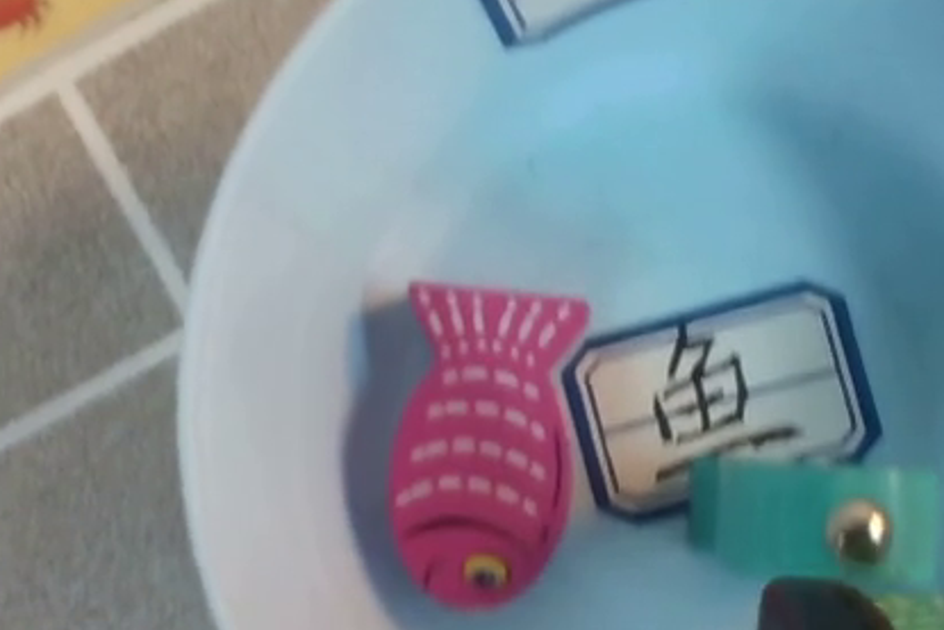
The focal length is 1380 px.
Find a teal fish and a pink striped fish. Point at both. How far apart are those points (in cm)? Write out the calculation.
Teal fish: at (815, 517), depth: about 15.8 cm
Pink striped fish: at (481, 449), depth: about 16.8 cm
Offset across the image: about 3.9 cm
Depth offset = 16.8 - 15.8 = 1.0 cm
Distance = sqrt(offset across the image^2 + depth offset^2) = sqrt(3.9^2 + 1.0^2) = 4.0 cm
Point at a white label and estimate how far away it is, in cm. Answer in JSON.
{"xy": [724, 401], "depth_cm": 17.9}
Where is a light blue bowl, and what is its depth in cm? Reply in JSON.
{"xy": [274, 592], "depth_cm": 14.6}
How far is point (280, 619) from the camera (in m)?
0.145
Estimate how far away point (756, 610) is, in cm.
17.8
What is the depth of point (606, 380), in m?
0.180
